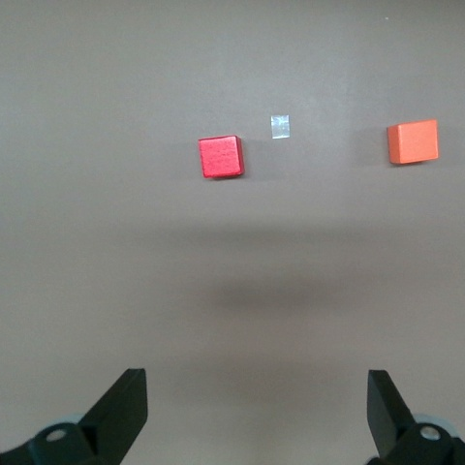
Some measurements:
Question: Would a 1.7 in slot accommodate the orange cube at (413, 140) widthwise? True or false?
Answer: false

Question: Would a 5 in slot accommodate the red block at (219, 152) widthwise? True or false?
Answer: true

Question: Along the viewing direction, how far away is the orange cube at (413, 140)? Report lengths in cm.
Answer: Looks like 47.3 cm.

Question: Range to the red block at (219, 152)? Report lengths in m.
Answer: Around 0.476 m.

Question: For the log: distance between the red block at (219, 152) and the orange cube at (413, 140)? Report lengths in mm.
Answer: I'd say 246 mm.

